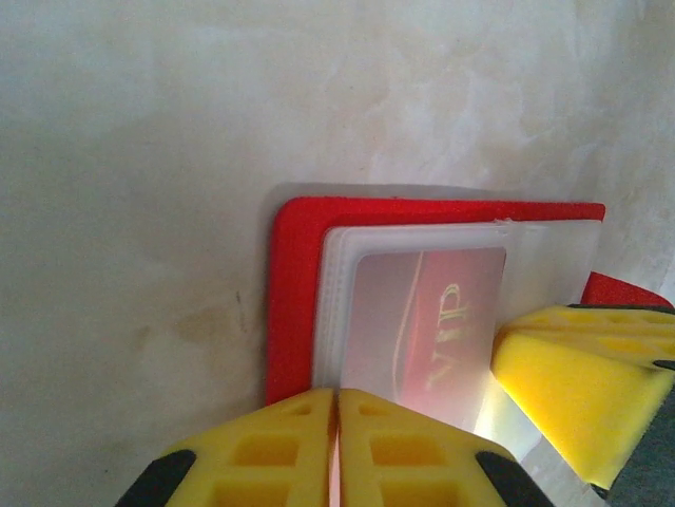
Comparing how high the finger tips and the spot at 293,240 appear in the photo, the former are lower.
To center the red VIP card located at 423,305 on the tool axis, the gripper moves 2.2 centimetres to the right and 1.5 centimetres up.
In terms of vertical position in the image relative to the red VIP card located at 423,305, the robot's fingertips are further down.
